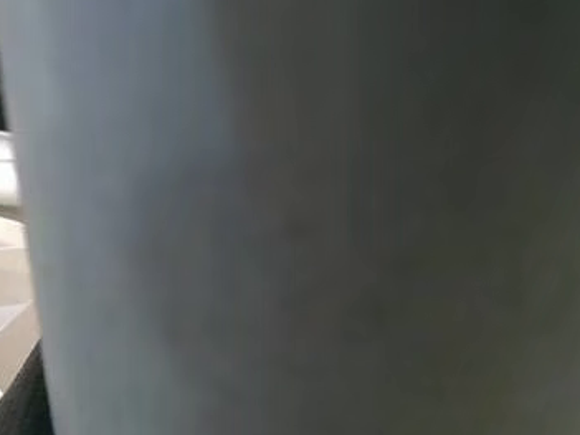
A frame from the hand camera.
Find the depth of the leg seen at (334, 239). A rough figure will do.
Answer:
5 centimeters
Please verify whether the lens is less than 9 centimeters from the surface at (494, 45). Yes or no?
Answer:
Yes
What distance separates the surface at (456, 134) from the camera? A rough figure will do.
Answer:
5 centimeters
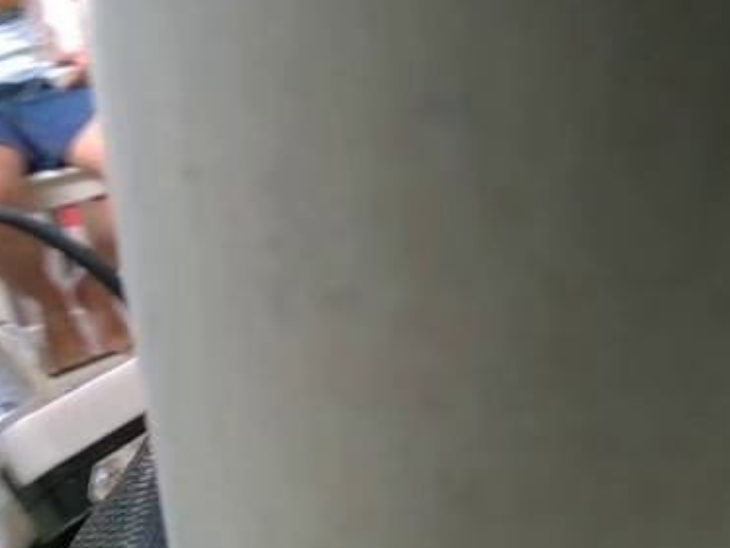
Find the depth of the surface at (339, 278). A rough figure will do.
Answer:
5 centimeters
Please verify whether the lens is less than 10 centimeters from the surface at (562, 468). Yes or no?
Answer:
Yes
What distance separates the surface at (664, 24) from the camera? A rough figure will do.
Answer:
4 centimeters
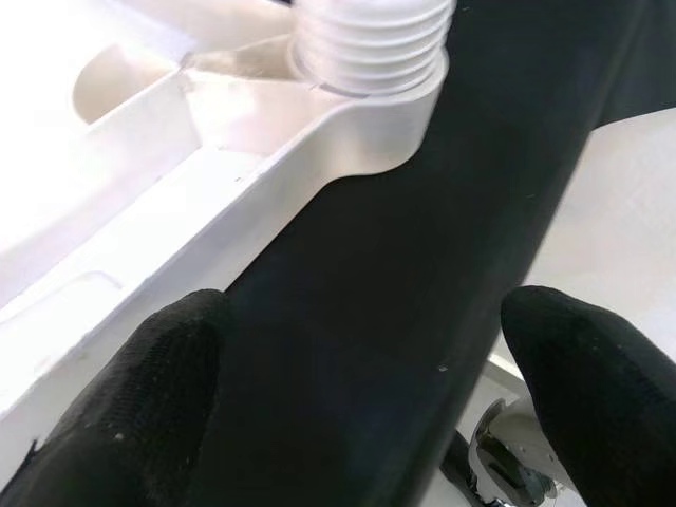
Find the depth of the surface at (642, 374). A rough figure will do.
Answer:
6 centimeters
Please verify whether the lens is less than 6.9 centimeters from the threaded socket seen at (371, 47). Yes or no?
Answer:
No
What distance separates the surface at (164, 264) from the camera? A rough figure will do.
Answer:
11 centimeters
